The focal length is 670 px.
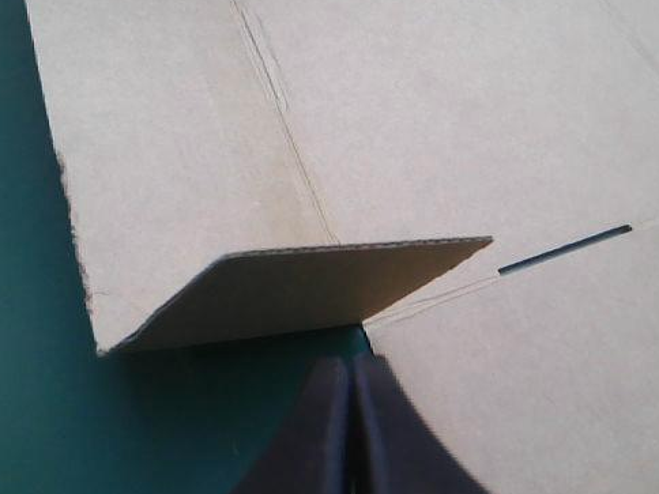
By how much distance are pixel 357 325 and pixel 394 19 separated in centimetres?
16.8

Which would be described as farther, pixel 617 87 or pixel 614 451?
pixel 617 87

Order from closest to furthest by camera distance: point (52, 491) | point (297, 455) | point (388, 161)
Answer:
point (297, 455) → point (52, 491) → point (388, 161)

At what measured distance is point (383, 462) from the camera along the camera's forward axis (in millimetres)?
83

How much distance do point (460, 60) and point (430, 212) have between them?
0.291 feet

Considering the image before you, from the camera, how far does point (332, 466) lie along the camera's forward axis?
0.083m

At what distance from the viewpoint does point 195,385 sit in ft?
0.828

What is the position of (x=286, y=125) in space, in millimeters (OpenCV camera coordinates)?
(-20, -56, 310)

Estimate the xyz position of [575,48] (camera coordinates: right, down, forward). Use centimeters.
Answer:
(12.0, -9.8, 32.8)

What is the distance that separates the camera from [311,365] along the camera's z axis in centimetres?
25.5

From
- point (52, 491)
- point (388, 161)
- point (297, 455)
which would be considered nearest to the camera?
point (297, 455)

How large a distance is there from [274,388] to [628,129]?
0.643 ft

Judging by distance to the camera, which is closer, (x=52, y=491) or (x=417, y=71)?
(x=52, y=491)

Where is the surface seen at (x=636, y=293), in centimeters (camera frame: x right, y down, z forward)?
(12.2, 1.8, 26.7)

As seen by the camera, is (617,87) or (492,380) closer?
(492,380)

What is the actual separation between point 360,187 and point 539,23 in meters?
0.133

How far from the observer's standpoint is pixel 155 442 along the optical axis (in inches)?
9.59

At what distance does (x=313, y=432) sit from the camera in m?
0.090

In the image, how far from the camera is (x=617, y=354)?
0.840 feet

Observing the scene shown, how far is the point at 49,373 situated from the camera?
0.256 meters

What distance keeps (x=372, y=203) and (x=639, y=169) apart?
0.389 feet

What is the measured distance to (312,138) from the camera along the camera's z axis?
30.7 centimetres
